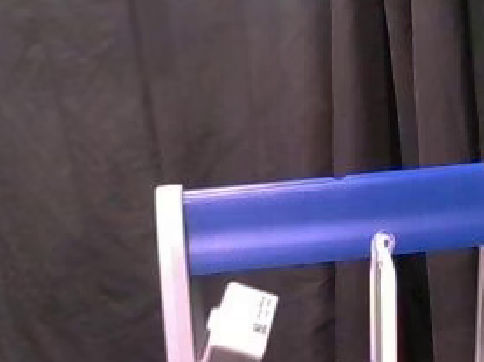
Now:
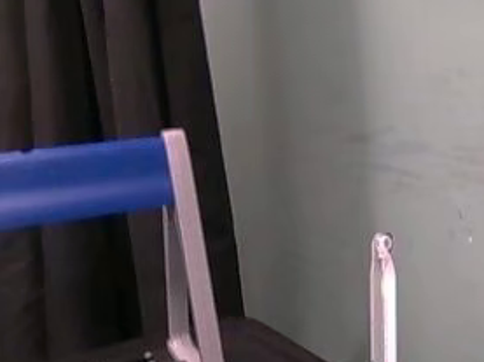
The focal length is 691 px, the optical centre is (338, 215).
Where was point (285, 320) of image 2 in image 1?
out of view
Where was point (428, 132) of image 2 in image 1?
out of view
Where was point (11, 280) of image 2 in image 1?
[304, 301]
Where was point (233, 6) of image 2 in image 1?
out of view
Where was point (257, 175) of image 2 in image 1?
out of view
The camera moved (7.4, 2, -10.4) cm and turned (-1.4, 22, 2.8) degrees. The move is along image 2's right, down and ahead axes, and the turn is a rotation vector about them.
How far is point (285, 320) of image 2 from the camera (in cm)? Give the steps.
Match in image 1: out of view, so can't triangulate
Depth by eye ~ 150.0 cm
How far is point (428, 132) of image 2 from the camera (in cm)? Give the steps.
Match in image 1: out of view, so can't triangulate
Depth by eye ~ 98.5 cm
